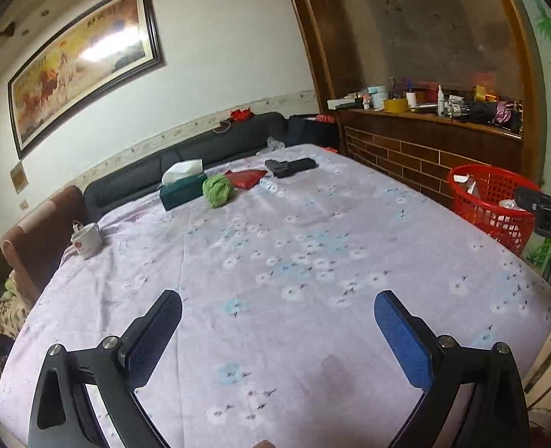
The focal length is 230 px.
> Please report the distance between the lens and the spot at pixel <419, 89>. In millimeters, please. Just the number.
759
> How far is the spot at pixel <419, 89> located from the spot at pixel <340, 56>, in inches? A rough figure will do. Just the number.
27
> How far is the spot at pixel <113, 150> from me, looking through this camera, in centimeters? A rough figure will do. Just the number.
157
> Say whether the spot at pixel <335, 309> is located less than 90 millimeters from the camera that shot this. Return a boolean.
false
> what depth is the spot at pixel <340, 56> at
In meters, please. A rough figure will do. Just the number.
1.17
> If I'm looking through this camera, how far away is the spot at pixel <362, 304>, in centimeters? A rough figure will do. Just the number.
21
